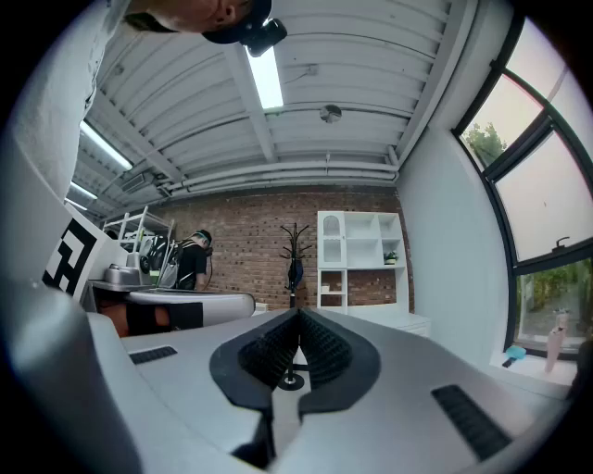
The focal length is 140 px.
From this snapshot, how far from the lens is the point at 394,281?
159.6cm

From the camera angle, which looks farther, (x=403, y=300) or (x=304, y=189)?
(x=304, y=189)

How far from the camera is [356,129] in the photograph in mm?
1543

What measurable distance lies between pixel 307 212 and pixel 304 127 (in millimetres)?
1210

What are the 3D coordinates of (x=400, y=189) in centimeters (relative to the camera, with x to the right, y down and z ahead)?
(164.8, -76.0, 186.1)

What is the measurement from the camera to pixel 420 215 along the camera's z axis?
1.470m

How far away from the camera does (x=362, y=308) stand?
149.1cm

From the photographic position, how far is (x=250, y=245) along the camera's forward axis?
2031mm

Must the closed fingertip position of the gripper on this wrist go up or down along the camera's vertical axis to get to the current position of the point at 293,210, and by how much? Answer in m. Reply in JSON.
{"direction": "up", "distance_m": 0.457}

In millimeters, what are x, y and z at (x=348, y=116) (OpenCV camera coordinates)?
(659, -1535, 1386)

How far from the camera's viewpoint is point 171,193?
2327 millimetres

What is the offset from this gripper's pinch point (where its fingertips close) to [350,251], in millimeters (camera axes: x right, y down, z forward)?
(702, 130, 1629)

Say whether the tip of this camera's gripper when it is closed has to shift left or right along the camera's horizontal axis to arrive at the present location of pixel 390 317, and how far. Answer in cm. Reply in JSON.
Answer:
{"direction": "right", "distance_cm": 100.3}

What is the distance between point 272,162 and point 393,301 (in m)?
2.637

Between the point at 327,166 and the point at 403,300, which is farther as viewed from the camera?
the point at 327,166

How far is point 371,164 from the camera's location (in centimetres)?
164.4

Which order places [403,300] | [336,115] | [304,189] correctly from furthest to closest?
[304,189], [403,300], [336,115]

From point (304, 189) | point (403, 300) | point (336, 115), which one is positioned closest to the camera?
point (336, 115)

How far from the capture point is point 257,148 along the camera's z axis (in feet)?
6.489

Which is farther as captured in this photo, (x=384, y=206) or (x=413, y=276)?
(x=384, y=206)

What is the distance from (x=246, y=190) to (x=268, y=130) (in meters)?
1.096

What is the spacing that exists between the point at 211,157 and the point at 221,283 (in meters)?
2.163

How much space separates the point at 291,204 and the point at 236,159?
129.9 centimetres

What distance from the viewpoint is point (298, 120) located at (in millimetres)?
1522

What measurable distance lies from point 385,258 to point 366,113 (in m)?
1.854

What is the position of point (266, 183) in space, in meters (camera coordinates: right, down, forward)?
(-0.493, -0.869, 2.168)

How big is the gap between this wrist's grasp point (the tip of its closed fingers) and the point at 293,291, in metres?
1.427
